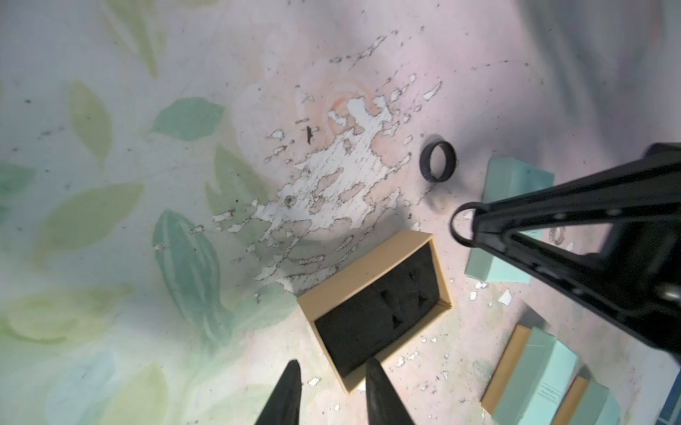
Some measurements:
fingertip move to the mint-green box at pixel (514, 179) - Right 11.8cm; up 4.5cm; forward 8.9cm.
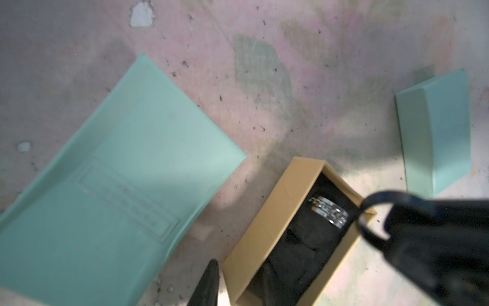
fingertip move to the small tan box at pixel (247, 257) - Right 0.4cm; up 0.8cm; back 0.4cm.
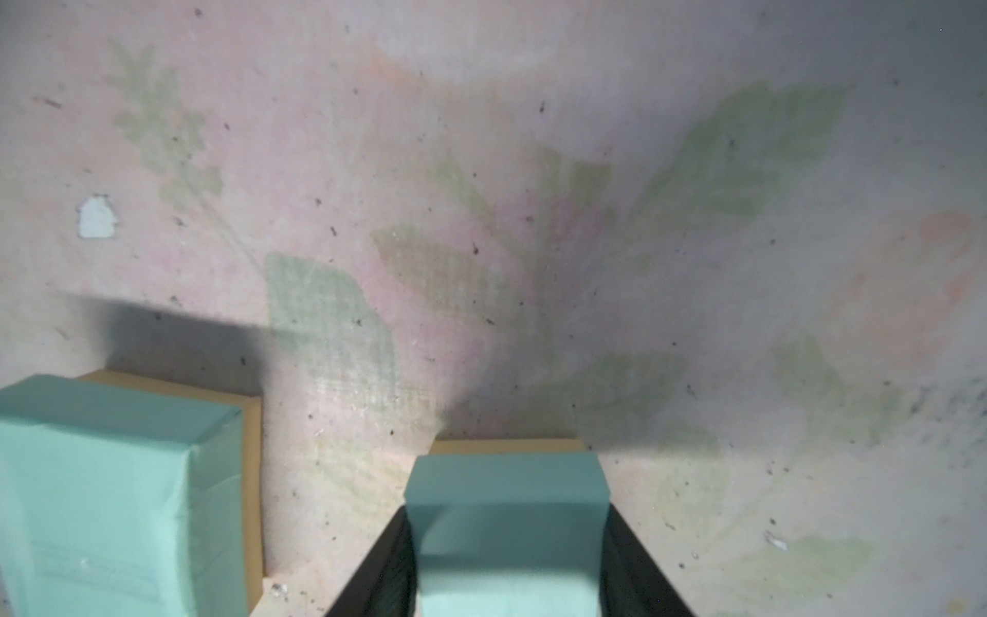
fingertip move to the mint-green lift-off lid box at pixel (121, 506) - Left 9.2cm; up 1.2cm; back 0.7cm.
